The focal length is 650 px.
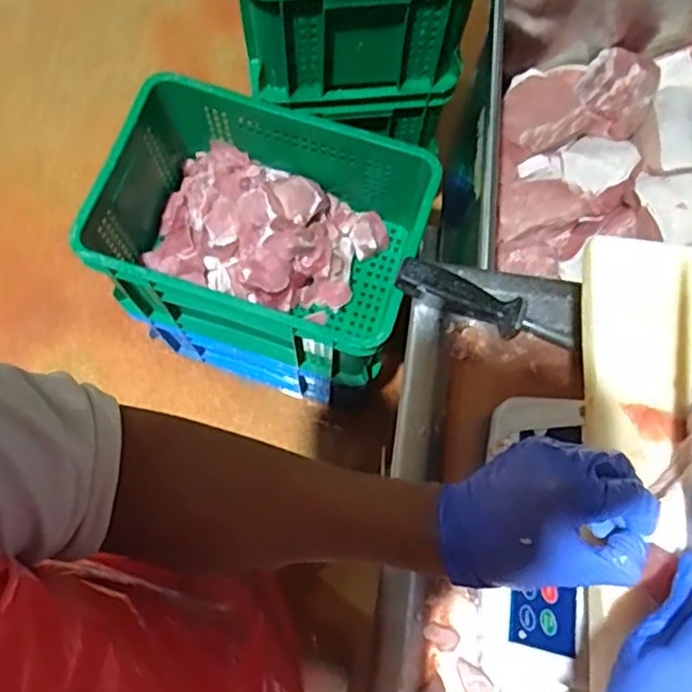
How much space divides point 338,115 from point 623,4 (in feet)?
1.681

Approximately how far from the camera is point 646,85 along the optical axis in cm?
106.7

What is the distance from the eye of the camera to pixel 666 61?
1.108 m

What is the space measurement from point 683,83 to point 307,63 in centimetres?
62.3

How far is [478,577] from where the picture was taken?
0.375m

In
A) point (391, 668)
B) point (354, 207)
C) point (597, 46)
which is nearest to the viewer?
point (391, 668)

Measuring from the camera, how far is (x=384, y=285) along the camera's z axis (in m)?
1.292

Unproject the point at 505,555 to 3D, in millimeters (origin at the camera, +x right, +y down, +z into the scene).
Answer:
(89, 117, 361)

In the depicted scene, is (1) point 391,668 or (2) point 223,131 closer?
(1) point 391,668

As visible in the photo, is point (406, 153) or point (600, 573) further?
point (406, 153)

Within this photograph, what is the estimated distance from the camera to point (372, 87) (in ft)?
3.686

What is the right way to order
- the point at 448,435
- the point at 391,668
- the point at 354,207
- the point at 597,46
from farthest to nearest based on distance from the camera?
1. the point at 354,207
2. the point at 597,46
3. the point at 448,435
4. the point at 391,668

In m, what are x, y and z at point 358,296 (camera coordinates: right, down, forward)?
(0.025, -0.098, 1.278)

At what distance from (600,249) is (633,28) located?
0.844 metres

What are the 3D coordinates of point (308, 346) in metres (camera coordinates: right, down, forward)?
(-0.067, 0.001, 1.140)

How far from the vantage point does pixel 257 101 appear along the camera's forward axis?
109.7cm

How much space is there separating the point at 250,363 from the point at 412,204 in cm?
46.8

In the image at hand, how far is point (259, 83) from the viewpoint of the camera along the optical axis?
111.7 cm

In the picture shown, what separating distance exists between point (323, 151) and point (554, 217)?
43.0 cm

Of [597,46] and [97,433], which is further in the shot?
[597,46]

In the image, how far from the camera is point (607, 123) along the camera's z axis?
1083 mm

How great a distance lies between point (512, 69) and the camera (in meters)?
1.193

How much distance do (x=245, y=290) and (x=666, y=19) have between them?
86.5 centimetres
